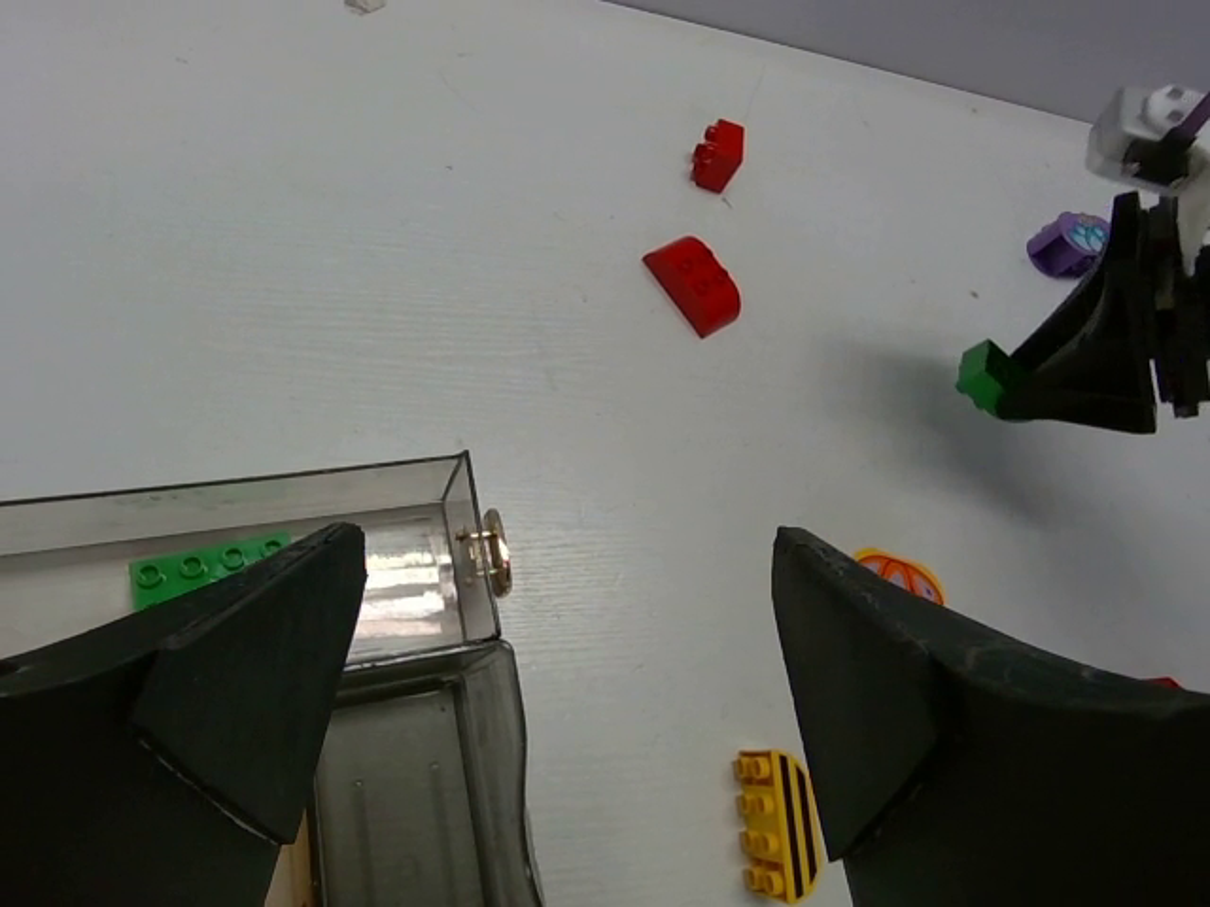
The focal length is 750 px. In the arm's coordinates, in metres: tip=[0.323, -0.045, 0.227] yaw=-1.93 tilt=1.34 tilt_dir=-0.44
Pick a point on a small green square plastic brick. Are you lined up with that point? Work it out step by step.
Small green square plastic brick: at (989, 373)
Spot straight below the gripper: (425, 689)
Error right in the picture: about 0.304 m
Error up in the picture: about 0.188 m
Picture right, in the arm's axes = (cos(yaw), sin(yaw)) = (cos(-1.93), sin(-1.93)) = (-0.352, -0.936)
Picture up, in the arm's axes = (-sin(yaw), cos(yaw)) = (0.936, -0.352)
Move = error right * picture right + error up * picture up = 0.304 * (-0.352, -0.936) + 0.188 * (0.936, -0.352) = (0.069, -0.351) m
New position = tip + move = (0.323, -0.045) + (0.069, -0.351) = (0.392, -0.396) m
Distance to move = sqrt(0.069^2 + (-0.351)^2) = 0.358 m
Lined up (within 0.02 m)? 0.358 >= 0.02, so no
